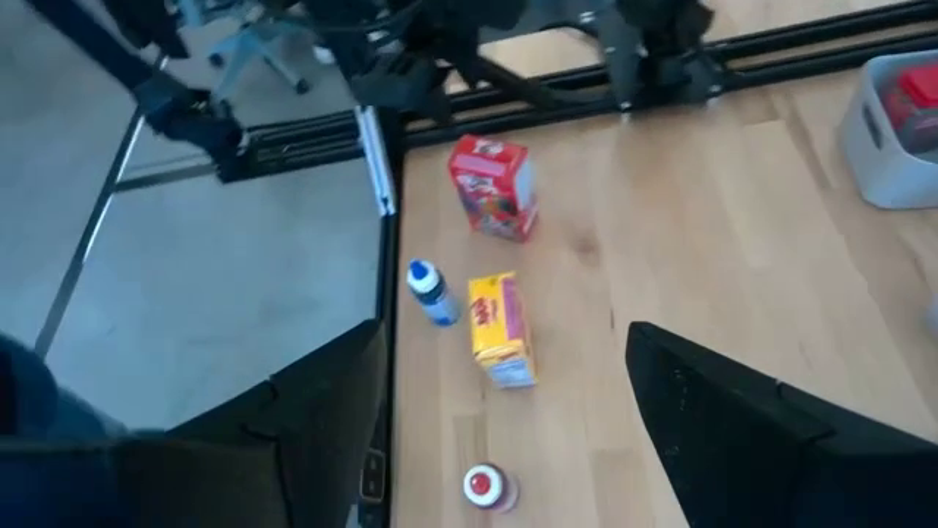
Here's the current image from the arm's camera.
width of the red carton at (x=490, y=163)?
approx. 9.2 cm

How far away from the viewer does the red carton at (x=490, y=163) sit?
approx. 46.7 cm

